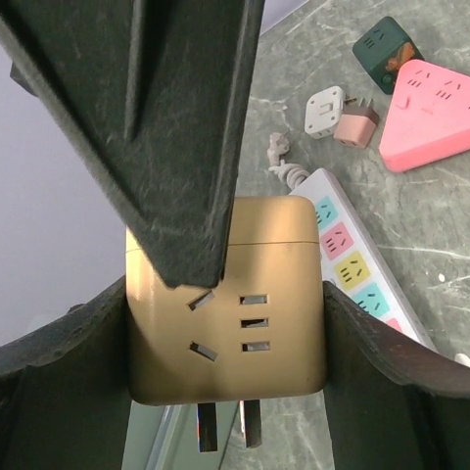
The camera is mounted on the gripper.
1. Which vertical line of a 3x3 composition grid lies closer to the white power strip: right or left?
right
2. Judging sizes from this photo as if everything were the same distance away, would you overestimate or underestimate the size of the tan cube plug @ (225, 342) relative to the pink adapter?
overestimate
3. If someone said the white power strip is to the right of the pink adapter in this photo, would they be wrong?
yes
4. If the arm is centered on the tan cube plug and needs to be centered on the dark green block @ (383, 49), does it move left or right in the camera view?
right
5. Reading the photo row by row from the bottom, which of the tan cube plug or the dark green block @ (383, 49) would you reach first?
the tan cube plug
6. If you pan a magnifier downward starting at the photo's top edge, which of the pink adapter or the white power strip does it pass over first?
the pink adapter
